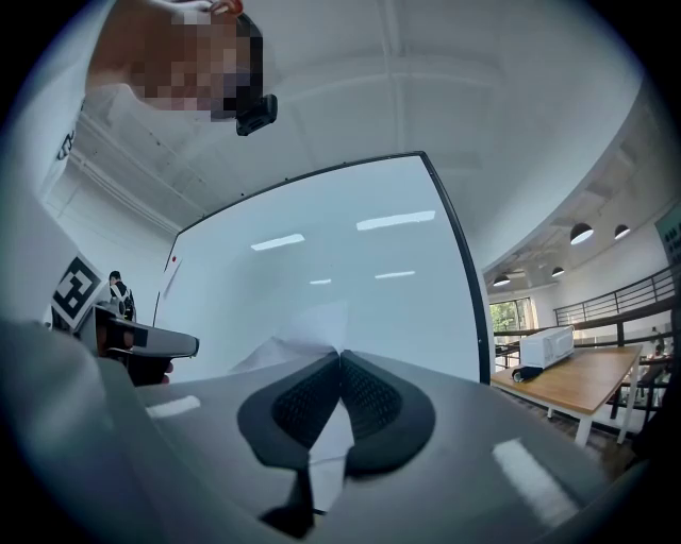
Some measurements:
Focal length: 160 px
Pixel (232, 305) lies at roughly 35 centimetres from the camera.
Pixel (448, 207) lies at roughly 29 centimetres from the camera.
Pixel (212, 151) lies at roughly 180 centimetres from the camera.
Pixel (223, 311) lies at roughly 36 centimetres from the camera.
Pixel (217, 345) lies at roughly 33 centimetres from the camera.
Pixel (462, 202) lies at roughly 280 centimetres from the camera.
